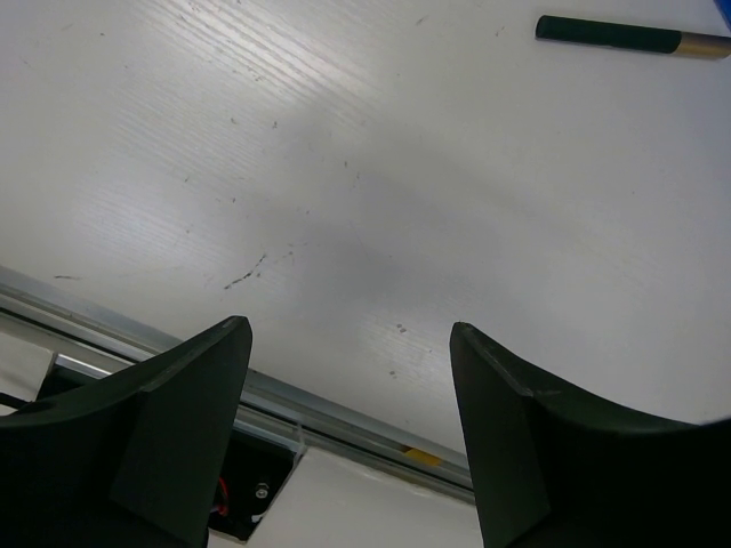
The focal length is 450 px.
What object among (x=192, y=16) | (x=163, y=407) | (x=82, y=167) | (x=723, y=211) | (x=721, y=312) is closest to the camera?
(x=163, y=407)

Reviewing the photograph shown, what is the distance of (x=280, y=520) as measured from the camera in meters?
0.398

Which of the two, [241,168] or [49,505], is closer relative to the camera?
[49,505]

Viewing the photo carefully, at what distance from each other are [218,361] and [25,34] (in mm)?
264

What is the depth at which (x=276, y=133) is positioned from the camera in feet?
0.950

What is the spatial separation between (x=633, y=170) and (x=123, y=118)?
34.9 centimetres

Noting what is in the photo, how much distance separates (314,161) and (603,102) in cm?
20.1

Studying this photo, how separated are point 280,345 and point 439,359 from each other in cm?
12.7

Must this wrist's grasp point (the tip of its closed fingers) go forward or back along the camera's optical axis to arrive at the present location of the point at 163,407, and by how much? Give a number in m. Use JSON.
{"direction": "back", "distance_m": 0.061}

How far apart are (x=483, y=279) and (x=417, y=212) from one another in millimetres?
75

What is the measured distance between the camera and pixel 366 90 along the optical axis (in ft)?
0.939

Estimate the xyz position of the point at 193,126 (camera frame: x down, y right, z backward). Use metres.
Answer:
(-0.096, -0.109, -0.283)

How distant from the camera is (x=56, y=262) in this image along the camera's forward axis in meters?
0.303

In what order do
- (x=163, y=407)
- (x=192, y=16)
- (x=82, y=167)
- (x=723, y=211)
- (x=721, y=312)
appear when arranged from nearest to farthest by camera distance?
(x=163, y=407) < (x=192, y=16) < (x=82, y=167) < (x=723, y=211) < (x=721, y=312)

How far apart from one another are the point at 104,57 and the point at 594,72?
310 mm

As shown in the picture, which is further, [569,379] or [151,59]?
[569,379]

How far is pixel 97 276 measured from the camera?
1.017 ft

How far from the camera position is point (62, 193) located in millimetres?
289

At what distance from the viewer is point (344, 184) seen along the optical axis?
30.5 centimetres

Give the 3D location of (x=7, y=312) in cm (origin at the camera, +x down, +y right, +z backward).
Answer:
(2.4, -25.5, -31.6)

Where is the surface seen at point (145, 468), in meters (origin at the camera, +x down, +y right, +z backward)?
(0.035, -0.040, -0.082)

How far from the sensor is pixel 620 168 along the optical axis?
0.322 m

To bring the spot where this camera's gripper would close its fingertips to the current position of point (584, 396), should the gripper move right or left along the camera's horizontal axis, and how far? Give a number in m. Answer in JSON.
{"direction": "right", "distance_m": 0.048}

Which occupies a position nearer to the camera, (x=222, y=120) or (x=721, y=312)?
(x=222, y=120)

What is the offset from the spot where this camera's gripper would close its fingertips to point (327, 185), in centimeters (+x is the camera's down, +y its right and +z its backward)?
(-7.9, -2.0, -15.5)

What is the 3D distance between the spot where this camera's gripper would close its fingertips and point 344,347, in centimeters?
20.4

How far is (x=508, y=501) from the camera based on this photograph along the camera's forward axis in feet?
0.290
